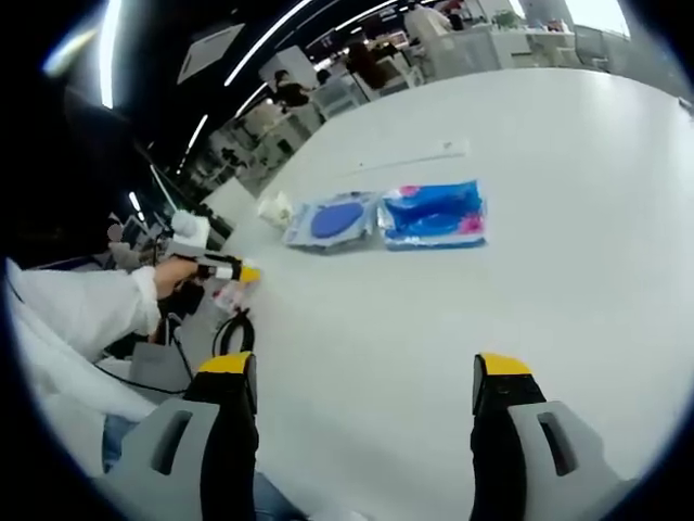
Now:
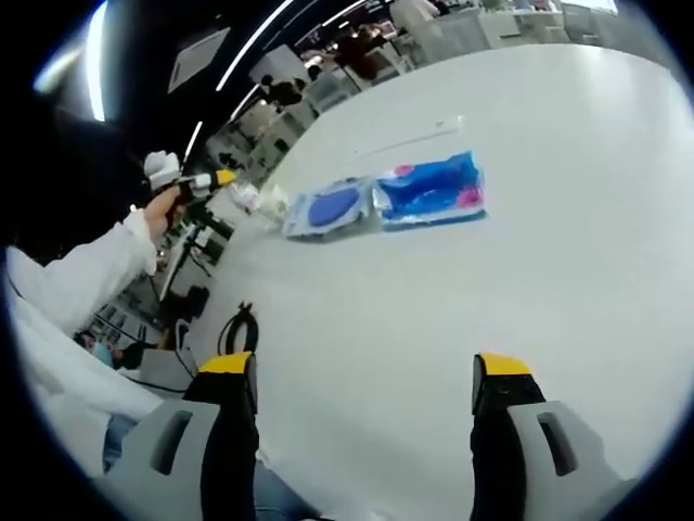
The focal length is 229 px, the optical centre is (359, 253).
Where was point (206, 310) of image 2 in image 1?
[201, 309]
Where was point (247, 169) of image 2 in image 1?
[249, 167]
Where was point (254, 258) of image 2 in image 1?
[253, 262]
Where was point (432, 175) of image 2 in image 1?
[437, 200]
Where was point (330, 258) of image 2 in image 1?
[331, 271]
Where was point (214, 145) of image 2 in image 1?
[217, 140]
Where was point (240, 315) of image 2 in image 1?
[236, 318]
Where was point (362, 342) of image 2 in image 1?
[360, 356]
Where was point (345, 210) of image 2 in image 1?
[348, 224]
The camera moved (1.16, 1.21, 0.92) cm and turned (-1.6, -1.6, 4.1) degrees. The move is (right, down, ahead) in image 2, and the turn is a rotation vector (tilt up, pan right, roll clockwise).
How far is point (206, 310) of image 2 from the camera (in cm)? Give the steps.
In image 1: (201, 309)
Lens distortion: too large to triangulate
Estimated depth ≈ 53.8 cm
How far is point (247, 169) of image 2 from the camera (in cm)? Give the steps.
In image 1: (249, 167)
Lens distortion: too large to triangulate
Estimated depth ≈ 440.0 cm
